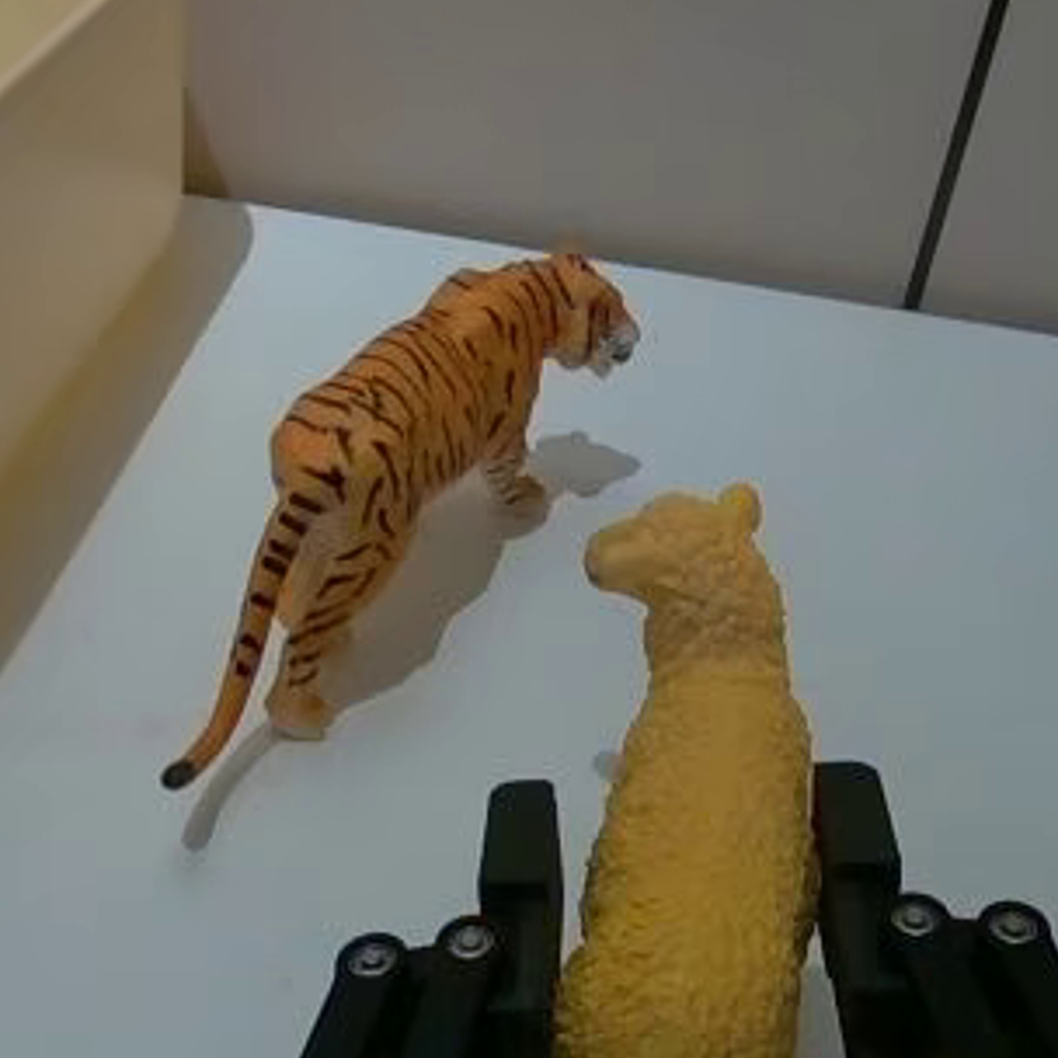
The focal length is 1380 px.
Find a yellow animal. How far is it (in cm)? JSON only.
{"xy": [680, 983], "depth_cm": 15.1}
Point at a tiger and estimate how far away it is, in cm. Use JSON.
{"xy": [433, 401], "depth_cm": 22.8}
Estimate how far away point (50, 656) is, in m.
0.24
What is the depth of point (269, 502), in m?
0.28
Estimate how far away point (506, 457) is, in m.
0.27
